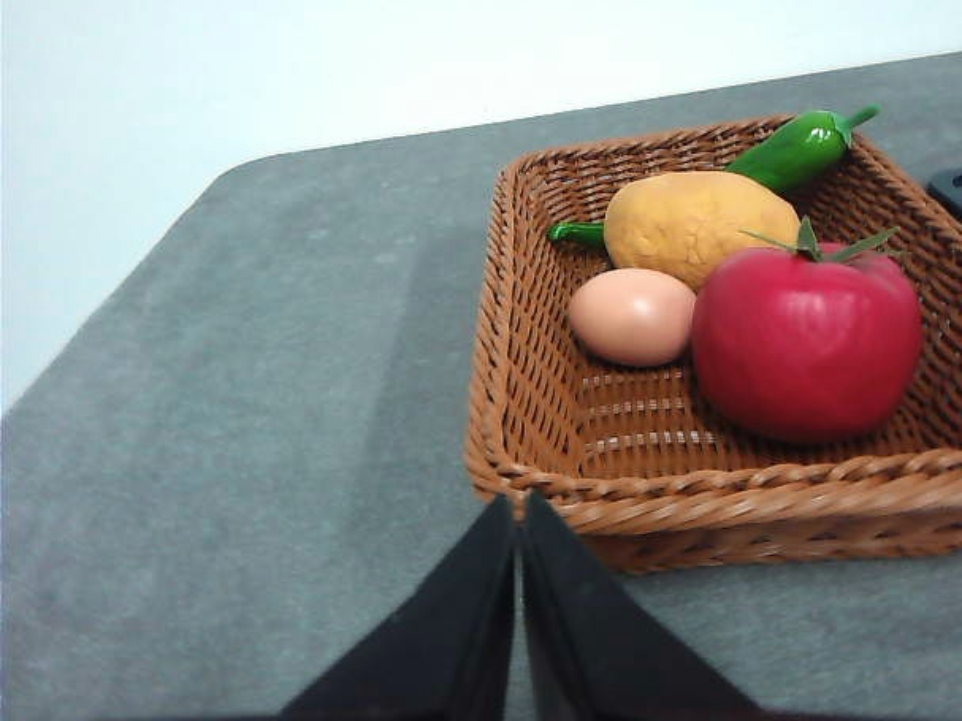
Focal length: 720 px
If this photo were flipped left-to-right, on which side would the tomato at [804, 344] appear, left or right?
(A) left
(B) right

(A) left

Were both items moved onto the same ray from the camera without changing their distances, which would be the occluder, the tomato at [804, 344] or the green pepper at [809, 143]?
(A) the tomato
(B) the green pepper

(A) the tomato

